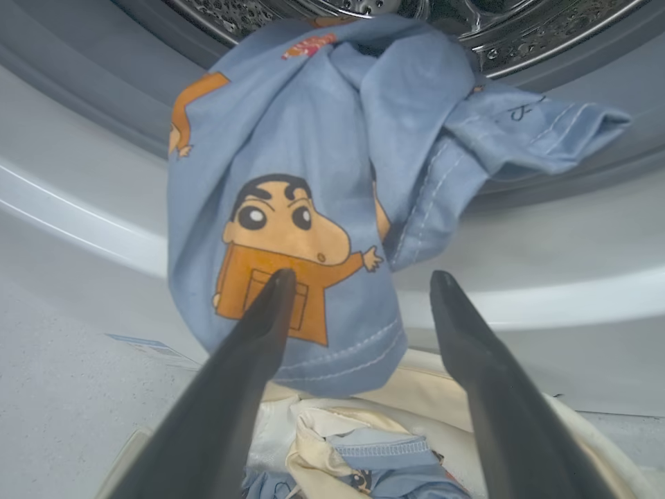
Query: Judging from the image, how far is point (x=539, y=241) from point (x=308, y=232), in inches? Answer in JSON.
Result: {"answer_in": 5}
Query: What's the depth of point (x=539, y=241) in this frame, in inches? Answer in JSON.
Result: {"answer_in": 6}
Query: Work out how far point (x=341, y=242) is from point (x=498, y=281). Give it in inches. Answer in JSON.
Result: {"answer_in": 5}
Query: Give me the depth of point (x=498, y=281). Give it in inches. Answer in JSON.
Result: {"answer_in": 7}
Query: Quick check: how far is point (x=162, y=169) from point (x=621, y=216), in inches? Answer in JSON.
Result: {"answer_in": 8}
